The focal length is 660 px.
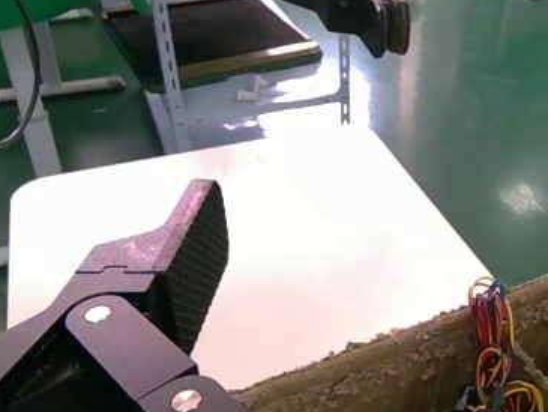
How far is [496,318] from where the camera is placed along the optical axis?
1.354ft

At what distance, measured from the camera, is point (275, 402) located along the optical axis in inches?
16.14

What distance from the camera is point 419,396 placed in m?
0.459

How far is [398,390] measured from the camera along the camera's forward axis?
44.5 cm

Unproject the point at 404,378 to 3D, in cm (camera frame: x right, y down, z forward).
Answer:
(8.9, 11.6, 44.0)

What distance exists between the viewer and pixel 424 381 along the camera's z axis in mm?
451

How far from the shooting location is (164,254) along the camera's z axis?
12.1cm

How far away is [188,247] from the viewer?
0.127 metres

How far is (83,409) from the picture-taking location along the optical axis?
0.342 feet

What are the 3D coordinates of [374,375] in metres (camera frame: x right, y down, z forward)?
(0.066, 0.109, 0.428)

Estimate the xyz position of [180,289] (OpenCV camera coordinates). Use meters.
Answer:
(-0.016, 0.015, 0.122)

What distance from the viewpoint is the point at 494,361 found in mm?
406
